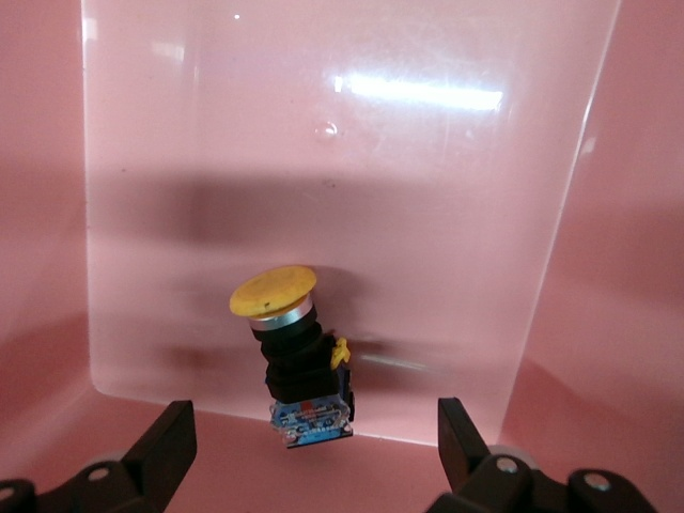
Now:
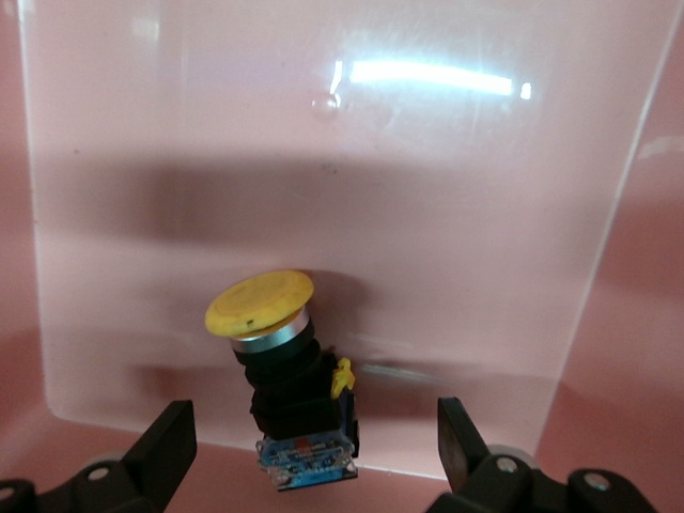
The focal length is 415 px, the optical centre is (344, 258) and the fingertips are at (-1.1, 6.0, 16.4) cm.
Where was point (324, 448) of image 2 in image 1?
[325, 410]
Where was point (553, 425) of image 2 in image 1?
[515, 398]
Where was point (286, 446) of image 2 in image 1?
[294, 408]
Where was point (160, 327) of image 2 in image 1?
[190, 313]
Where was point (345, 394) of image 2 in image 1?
[343, 369]
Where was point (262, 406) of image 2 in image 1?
[274, 376]
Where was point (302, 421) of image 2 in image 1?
[308, 386]
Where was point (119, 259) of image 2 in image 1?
[156, 257]
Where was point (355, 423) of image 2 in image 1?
[351, 394]
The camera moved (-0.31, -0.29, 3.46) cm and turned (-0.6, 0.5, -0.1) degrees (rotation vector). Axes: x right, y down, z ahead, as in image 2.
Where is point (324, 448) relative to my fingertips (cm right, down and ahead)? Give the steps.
In image 1: (325, 410)
Lens distortion: small
Without the rotation = (325, 410) rotated by (0.6, -0.5, 0.1) degrees = (321, 405)
Shift in y = 405 - 448 = -43 px
Pixels from centre = 405 - 258 = 147 px
Depth = (focal length × move down - pixels from centre × move ahead) / shift = (415 × (-0.29) - 147 × 3.46) / (-43) = (-120.35 - 508.62) / (-43) = -628.97 / (-43) = 14.6 cm
Right of the camera = (x - centre x) × depth / focal length = (324 - 344) × 14.6 / 415 = -0.7 cm
Down from the camera = (y - centre y) × depth / focal length = (448 - 258) × 14.6 / 415 = 6.7 cm
Offset = (right, down, depth) - fingertips = (-0.7, 6.7, 14.6) - (-1.1, 6.0, 16.4) = (0.4, 0.7, -1.8) cm
Between the fingers? yes
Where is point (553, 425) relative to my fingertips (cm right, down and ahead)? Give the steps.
In image 1: (515, 398)
Lens distortion: small
Without the rotation = (515, 398) rotated by (0.6, -0.5, 0.1) degrees = (510, 393)
Shift in x = 510 - 553 = -43 px
Pixels from centre = 510 - 344 = 166 px
Depth = (focal length × move right - pixels from centre × move ahead) / shift = (415 × (-0.31) - 166 × 3.46) / (-43) = (-128.65 - 574.36) / (-43) = -703.01 / (-43) = 16.3 cm
Right of the camera ≈ 8.3 cm
Down from the camera ≈ 6.7 cm
Offset = (right, down, depth) - fingertips = (8.3, 6.7, 16.3) - (-1.1, 6.0, 16.4) = (9.4, 0.7, -0.1) cm
Between the fingers? no
